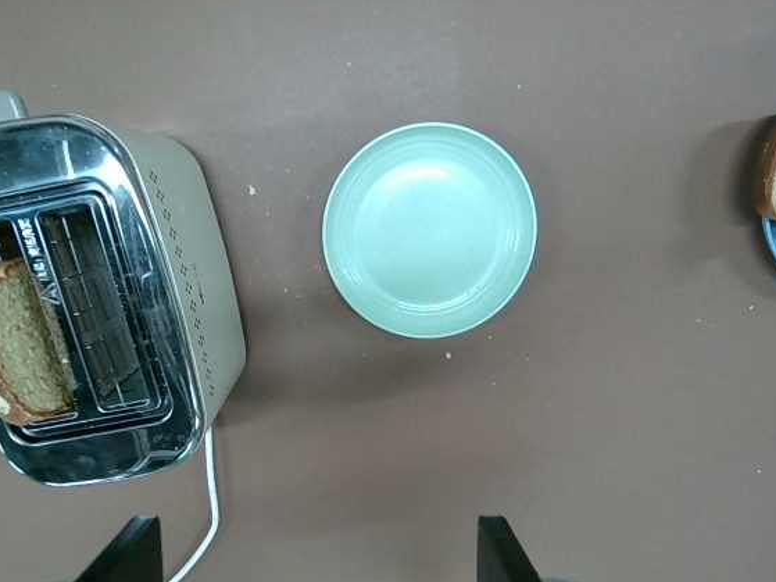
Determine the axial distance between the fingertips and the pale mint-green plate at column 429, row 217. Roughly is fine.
36 centimeters
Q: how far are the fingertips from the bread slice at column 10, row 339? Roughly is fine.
28 centimeters
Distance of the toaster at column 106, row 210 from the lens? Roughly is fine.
34 centimeters
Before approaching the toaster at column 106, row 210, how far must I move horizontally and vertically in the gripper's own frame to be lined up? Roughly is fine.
15 centimeters left; 12 centimeters up
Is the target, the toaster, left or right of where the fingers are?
Left
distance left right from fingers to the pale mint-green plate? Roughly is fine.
8 centimeters right
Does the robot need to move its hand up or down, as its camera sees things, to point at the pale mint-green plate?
Up
